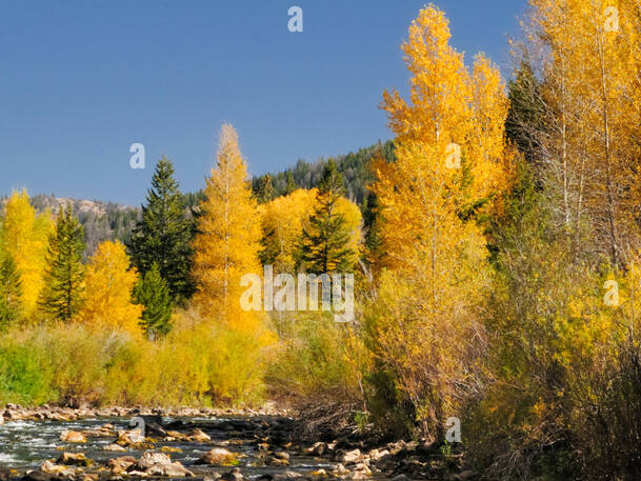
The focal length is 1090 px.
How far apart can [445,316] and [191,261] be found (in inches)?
1793

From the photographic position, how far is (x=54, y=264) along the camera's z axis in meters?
62.8

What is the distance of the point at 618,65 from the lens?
28.0m

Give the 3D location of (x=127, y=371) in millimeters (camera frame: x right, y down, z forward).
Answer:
(-7812, 5286, 43913)

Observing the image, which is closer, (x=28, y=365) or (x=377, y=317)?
(x=377, y=317)

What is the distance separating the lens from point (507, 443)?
19.5 meters

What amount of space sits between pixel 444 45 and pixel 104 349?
58.8 feet

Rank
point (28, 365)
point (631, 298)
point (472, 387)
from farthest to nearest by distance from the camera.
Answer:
point (28, 365) > point (472, 387) > point (631, 298)

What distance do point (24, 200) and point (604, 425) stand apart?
67.7 meters

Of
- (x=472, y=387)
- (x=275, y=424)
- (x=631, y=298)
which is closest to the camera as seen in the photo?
(x=631, y=298)

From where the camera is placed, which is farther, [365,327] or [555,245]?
[365,327]

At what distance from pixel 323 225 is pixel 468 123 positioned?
23527 mm

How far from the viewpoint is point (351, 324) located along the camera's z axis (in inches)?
1066

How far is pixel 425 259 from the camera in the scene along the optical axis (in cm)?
2469

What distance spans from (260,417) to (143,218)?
31667 mm

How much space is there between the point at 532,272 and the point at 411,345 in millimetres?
4621

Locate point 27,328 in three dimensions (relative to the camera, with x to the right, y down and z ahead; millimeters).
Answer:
(-13198, 3982, 48912)

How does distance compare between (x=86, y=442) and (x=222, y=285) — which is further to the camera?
(x=222, y=285)

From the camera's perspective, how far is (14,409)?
38375mm

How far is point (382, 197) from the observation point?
37.4m

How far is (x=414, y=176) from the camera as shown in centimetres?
3451

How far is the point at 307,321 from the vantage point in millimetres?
30671

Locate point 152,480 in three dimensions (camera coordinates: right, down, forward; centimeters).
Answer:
(-314, 446, 2001)
